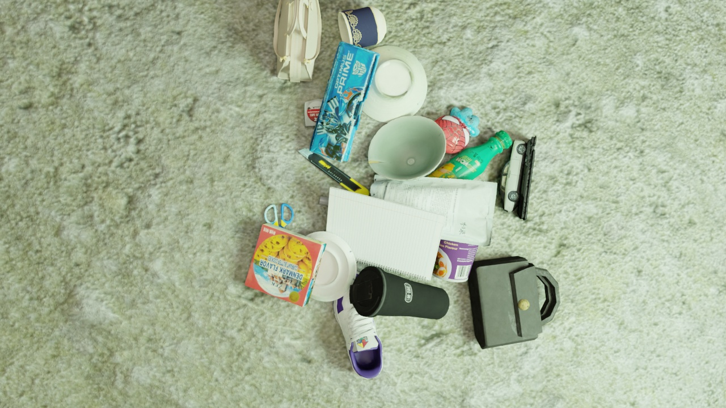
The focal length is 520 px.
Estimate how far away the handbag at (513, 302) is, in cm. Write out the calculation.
Opposite edges: (513, 256), (513, 343)
Real size across the line of sight ≈ 20.0 cm
Size in the image = 343 − 256 = 87 px
Depth = focal length × real size / size in the image = 520 × 20.0 / 87 = 119.5 cm
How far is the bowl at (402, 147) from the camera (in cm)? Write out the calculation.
Opposite edges: (368, 147), (446, 147)
Real size across the line of sight ≈ 17.3 cm
Size in the image = 446 − 368 = 78 px
Depth = focal length × real size / size in the image = 520 × 17.3 / 78 = 115.3 cm
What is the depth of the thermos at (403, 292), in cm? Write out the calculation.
Opposite edges: (351, 285), (444, 316)
Real size across the line of sight ≈ 21.3 cm
Size in the image = √((444 − 351)² + (316 − 285)²) = 98 px
Depth = focal length × real size / size in the image = 520 × 21.3 / 98 = 113.0 cm
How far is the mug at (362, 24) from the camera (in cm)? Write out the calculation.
Opposite edges: (338, 27), (386, 27)
Real size across the line of sight ≈ 10.6 cm
Size in the image = 386 − 338 = 48 px
Depth = focal length × real size / size in the image = 520 × 10.6 / 48 = 114.8 cm
